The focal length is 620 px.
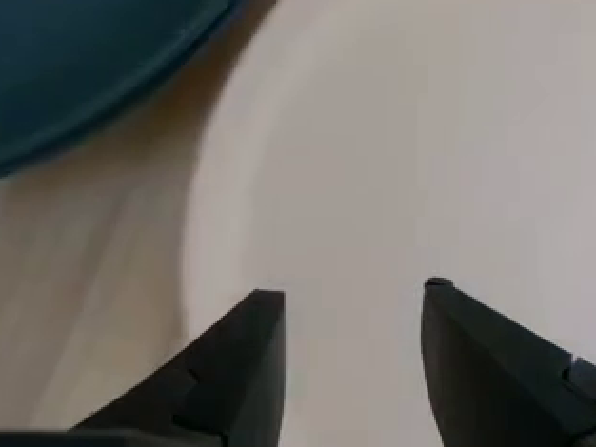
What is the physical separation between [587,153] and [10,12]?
154mm

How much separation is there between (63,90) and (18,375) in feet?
0.245

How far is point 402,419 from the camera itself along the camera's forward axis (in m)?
0.167

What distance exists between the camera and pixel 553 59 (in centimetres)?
16.5

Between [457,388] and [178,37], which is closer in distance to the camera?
[457,388]

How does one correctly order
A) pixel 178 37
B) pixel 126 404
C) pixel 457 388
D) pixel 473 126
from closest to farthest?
1. pixel 126 404
2. pixel 457 388
3. pixel 178 37
4. pixel 473 126

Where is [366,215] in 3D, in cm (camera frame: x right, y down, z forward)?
(1.8, -0.2, 16.1)

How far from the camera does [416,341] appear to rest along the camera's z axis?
165 millimetres

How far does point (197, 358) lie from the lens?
0.246ft

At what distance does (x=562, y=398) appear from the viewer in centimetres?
6.6

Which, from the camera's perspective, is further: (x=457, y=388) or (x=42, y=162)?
(x=42, y=162)

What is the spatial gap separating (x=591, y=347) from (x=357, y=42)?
0.106m

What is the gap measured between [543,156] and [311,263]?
0.232 feet

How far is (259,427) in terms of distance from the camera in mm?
79

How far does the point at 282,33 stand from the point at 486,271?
3.26 inches

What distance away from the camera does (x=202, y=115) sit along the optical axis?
158 mm

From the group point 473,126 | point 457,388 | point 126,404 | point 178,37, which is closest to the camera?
point 126,404

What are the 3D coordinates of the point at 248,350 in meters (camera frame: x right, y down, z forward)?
(-0.006, 0.016, 0.078)

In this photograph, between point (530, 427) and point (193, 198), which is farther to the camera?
point (193, 198)

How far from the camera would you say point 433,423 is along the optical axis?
0.169 m

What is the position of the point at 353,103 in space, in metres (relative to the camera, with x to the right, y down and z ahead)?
(0.014, -0.031, 0.159)

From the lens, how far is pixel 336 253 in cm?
16.0

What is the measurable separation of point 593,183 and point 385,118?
0.205 ft
